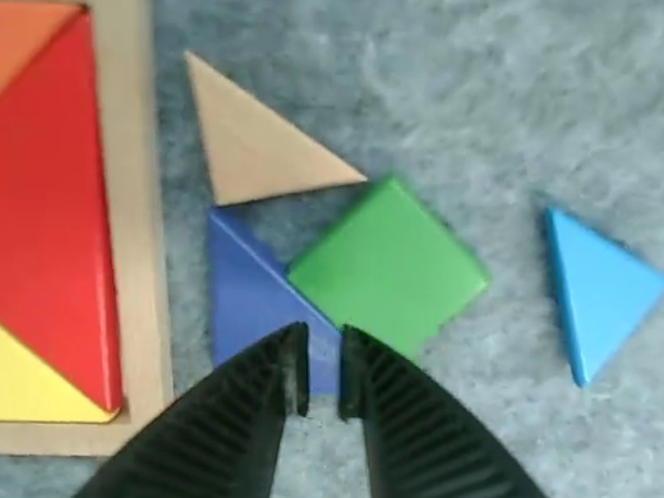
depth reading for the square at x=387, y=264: 0.13 meters
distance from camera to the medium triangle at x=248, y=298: 0.14 meters
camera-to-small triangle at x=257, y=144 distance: 0.13 meters
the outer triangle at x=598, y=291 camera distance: 0.14 meters
